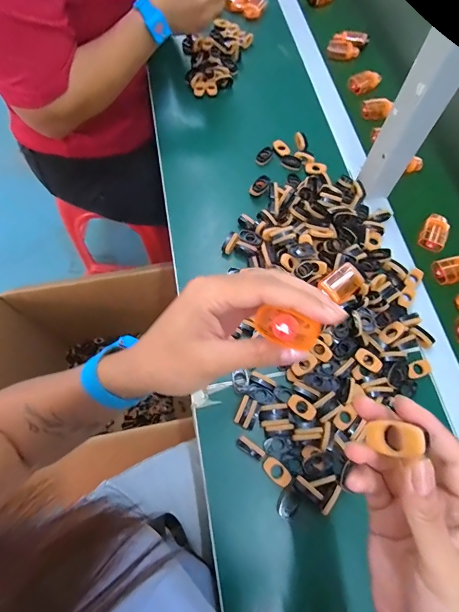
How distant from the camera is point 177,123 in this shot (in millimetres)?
655

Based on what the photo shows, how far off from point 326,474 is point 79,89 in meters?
0.603

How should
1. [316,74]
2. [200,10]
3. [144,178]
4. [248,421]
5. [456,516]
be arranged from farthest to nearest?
[144,178] > [316,74] > [200,10] > [248,421] > [456,516]

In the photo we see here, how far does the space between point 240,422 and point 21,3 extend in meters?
0.602

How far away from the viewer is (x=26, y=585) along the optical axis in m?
0.172

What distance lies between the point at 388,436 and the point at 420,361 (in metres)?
0.279

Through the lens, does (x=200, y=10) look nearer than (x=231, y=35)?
Yes

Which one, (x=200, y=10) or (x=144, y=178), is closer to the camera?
(x=200, y=10)

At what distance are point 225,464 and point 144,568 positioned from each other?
0.739ft

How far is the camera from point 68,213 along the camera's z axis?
3.112 ft

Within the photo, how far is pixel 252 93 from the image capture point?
2.209 ft

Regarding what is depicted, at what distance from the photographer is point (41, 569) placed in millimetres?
180

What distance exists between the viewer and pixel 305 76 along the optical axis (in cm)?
66.2

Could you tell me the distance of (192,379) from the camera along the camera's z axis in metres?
0.218

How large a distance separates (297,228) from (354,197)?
11.5 cm

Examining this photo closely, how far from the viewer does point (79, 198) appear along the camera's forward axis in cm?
78.6

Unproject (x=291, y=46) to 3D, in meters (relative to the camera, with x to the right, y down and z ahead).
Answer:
(0.123, -0.514, 0.694)

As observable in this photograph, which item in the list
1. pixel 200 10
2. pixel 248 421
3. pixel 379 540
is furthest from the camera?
pixel 200 10

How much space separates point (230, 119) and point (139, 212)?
0.289 meters

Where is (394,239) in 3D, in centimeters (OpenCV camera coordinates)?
(24.3, -9.7, 51.7)

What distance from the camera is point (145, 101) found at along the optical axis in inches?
26.64

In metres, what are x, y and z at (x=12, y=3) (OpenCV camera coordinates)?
(-0.281, -0.393, 0.454)
